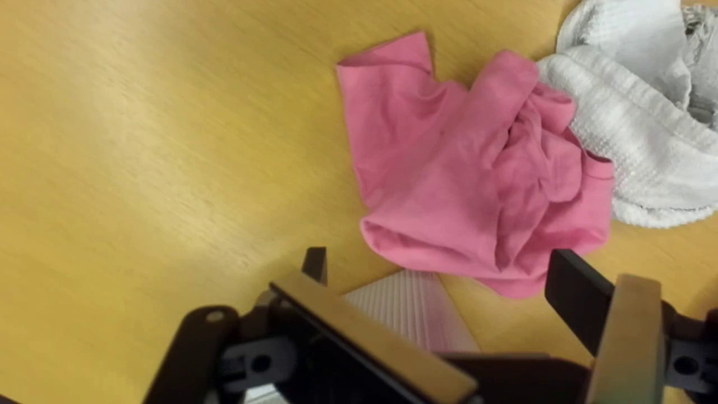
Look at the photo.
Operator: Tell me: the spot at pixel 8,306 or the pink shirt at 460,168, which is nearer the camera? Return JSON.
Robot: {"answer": "pink shirt at 460,168"}
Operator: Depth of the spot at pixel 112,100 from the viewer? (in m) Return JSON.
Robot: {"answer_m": 0.384}
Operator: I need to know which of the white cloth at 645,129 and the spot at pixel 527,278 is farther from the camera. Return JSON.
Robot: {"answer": "spot at pixel 527,278"}
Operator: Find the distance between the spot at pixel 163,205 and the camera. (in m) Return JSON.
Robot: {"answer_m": 0.418}
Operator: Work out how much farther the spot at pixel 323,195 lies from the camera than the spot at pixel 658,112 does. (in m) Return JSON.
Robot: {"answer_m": 0.126}
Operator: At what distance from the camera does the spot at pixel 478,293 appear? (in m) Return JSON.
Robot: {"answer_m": 0.416}
